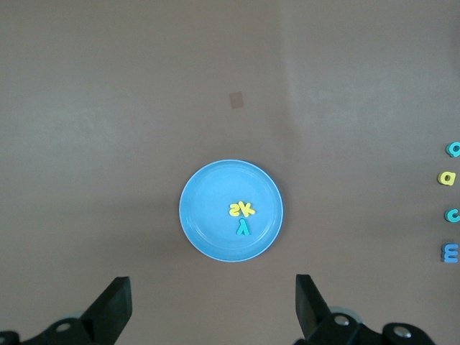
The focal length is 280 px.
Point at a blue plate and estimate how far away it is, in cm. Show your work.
Position in the image: (227, 237)
Opposite edges: (179, 210), (282, 210)
Size in pixels = 282 − 179 = 103 px
Actual size ≈ 19.8 cm
Distance = focal length × actual size ÷ size in pixels = 280 × 19.8 ÷ 103 = 53.8 cm
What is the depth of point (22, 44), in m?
0.551
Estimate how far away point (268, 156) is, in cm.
53.7
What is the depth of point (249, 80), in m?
0.526
